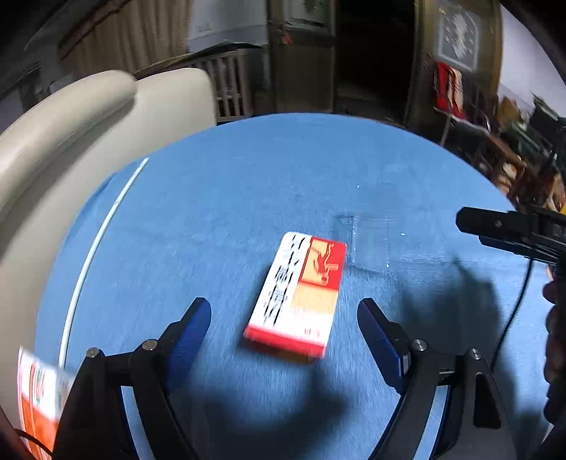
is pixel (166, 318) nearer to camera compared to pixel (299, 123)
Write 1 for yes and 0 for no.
1
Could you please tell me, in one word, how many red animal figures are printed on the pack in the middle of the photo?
One
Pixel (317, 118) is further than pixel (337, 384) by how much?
Approximately 31.8 centimeters.
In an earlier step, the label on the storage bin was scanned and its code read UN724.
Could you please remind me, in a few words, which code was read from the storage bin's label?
The code was UN724
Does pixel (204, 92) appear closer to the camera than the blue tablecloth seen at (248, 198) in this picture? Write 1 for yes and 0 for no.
0
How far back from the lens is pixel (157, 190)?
Approximately 29.0 centimeters.
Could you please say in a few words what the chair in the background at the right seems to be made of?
It seems to be wood
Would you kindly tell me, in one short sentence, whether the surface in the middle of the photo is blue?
Yes, the surface in the middle is blue.
